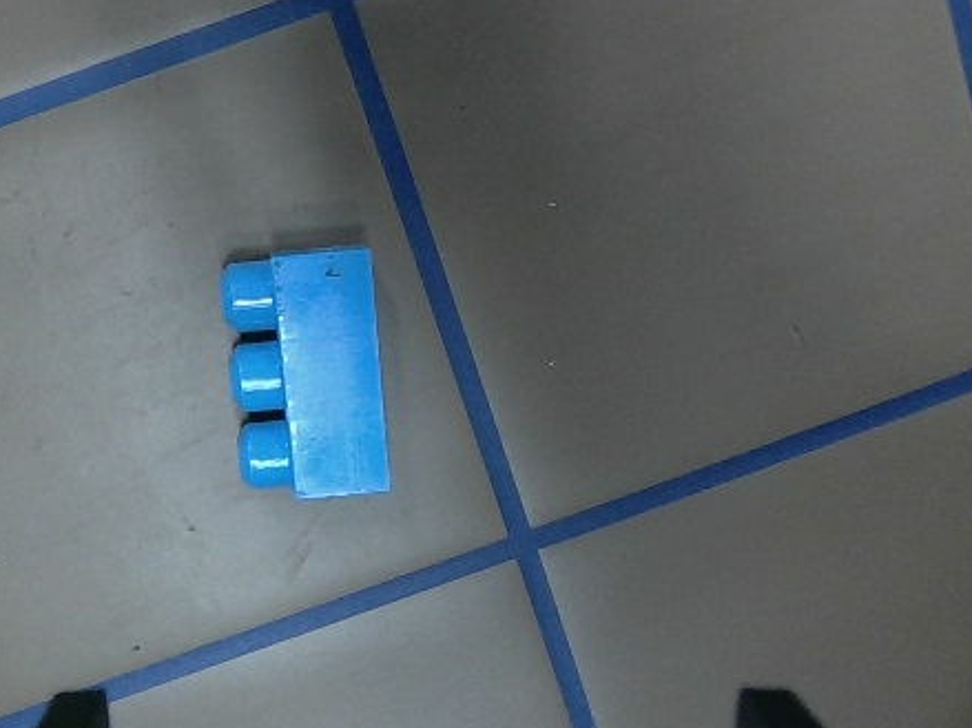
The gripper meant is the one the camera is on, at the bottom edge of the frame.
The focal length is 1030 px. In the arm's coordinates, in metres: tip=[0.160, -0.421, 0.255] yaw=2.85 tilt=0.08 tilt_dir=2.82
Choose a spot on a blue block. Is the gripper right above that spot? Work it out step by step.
Blue block: pixel (315, 375)
Where the gripper would land: (336, 422)
Gap right in the image ~ -0.008 m
Gap up in the image ~ 0.019 m
Image right, in the arm's axes = (cos(yaw), sin(yaw)) = (cos(2.85), sin(2.85)) = (-0.958, 0.287)
Image up, in the arm's axes = (-sin(yaw), cos(yaw)) = (-0.287, -0.958)
Move = gap right * image right + gap up * image up = -0.008 * (-0.958, 0.287) + 0.019 * (-0.287, -0.958) = (0.002, -0.020) m
New position = tip + move = (0.160, -0.421) + (0.002, -0.020) = (0.162, -0.441) m
Distance to move = sqrt(0.002**2 + (-0.020)**2) = 0.02010 m
Lined up (within 0.02 m)? 0.02010 >= 0.02, so no
